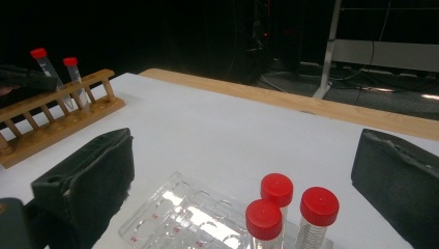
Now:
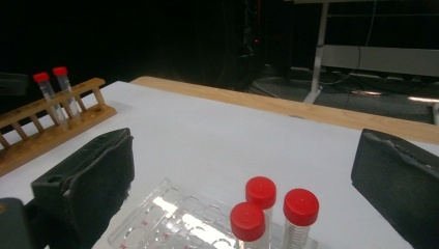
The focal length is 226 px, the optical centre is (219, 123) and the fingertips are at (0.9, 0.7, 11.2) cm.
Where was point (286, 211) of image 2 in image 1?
[303, 210]
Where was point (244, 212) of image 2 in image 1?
[261, 210]
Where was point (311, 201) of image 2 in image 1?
[330, 201]
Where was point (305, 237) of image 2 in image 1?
[322, 237]
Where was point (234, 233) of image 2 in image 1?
[249, 231]
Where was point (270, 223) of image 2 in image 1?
[284, 221]
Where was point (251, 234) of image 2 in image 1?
[268, 233]
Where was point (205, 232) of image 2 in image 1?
[216, 228]
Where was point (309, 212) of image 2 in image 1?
[328, 212]
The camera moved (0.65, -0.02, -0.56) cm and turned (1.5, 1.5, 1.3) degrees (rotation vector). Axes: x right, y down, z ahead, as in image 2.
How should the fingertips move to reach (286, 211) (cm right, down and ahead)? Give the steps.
Same point in image 1: (303, 210)
Lens distortion: small
Without the rotation = (303, 210) rotated by (-1.5, -1.5, -1.3) degrees = (299, 214)
Shift in x = 299 - 286 = 13 px
Pixels from centre = 299 - 219 = 80 px
Depth = (focal length × move right - pixels from centre × move ahead) / shift = (226 × 0.65 - 80 × (-0.56)) / 13 = (146.9 - (-44.8)) / 13 = 191.7 / 13 = 14.7 cm
Right of the camera = (x - centre x) × depth / focal length = (286 - 219) × 14.7 / 226 = 4.4 cm
Down from the camera = (y - centre y) × depth / focal length = (211 - 123) × 14.7 / 226 = 5.7 cm
From the fingertips = (right, down, depth) - fingertips = (4.4, 5.7, 14.7) - (0.9, 0.7, 11.2) = (3.5, 5.0, 3.5) cm
Is that point where the fingertips would close? no
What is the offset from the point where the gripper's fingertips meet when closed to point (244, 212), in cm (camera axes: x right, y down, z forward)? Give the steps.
Same point in image 1: (261, 210)
Lens distortion: small
Without the rotation = (261, 210) rotated by (-1.5, -1.5, -1.3) degrees = (257, 216)
Shift in x = 257 - 244 = 13 px
Pixels from centre = 257 - 219 = 38 px
Depth = (focal length × move right - pixels from centre × move ahead) / shift = (226 × 0.65 - 38 × (-0.56)) / 13 = (146.9 - (-21.28)) / 13 = 168.18 / 13 = 12.9 cm
Right of the camera = (x - centre x) × depth / focal length = (244 - 219) × 12.9 / 226 = 1.4 cm
Down from the camera = (y - centre y) × depth / focal length = (212 - 123) × 12.9 / 226 = 5.1 cm
From the fingertips = (right, down, depth) - fingertips = (1.4, 5.1, 12.9) - (0.9, 0.7, 11.2) = (0.5, 4.4, 1.7) cm
Is that point where the fingertips would close? no
